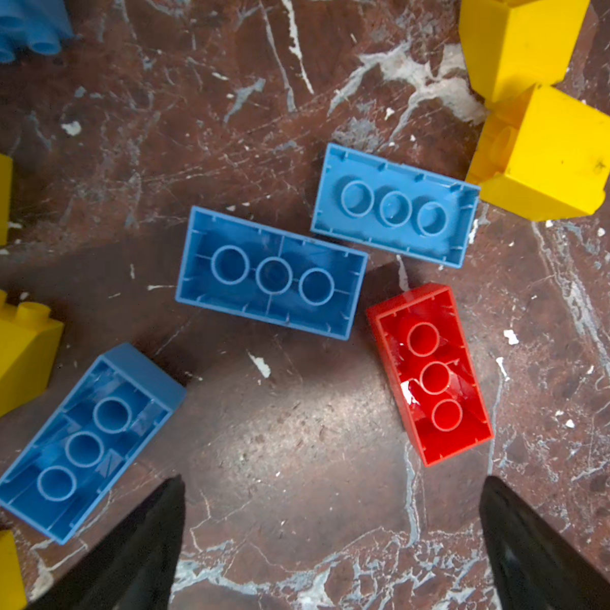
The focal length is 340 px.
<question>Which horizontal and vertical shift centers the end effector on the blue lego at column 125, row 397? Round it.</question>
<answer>7cm to the left and 0cm up</answer>
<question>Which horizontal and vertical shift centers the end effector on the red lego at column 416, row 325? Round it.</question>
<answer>3cm to the right and 2cm up</answer>
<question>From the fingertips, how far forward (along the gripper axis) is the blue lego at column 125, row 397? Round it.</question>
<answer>4cm</answer>
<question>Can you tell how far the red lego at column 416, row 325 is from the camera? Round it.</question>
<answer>13cm</answer>
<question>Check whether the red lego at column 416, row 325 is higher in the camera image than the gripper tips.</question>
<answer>yes</answer>
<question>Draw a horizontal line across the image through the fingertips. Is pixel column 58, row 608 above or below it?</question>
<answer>below</answer>
